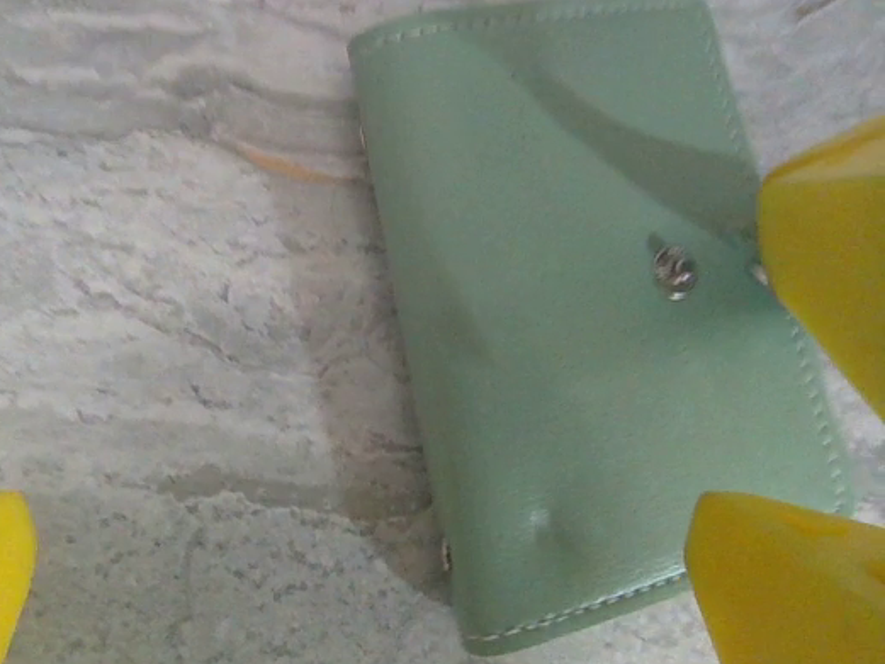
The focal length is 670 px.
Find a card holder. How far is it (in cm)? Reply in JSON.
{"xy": [607, 364], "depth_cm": 10.9}
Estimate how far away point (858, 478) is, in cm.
13.9
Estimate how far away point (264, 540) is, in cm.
11.2
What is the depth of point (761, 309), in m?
0.110
